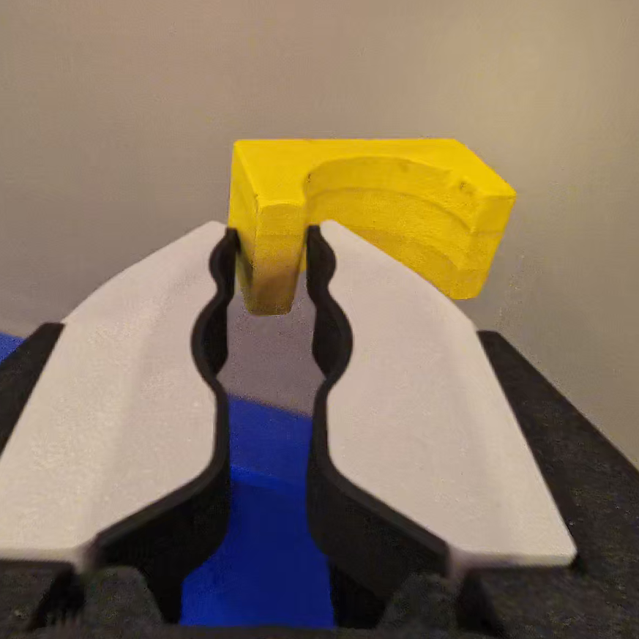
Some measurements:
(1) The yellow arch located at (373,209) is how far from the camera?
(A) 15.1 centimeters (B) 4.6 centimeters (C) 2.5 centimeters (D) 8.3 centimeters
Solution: (A)
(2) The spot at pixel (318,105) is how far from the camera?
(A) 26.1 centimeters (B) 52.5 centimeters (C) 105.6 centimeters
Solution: (A)
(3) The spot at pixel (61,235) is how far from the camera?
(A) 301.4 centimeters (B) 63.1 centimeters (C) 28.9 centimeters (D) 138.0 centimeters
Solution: (C)
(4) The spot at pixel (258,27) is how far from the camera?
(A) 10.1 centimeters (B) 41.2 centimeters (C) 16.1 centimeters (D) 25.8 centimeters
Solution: (D)
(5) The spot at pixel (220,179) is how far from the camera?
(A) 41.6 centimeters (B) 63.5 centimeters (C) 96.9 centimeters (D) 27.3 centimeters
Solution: (D)
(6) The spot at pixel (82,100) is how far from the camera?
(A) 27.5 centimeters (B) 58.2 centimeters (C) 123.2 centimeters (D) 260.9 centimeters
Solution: (A)
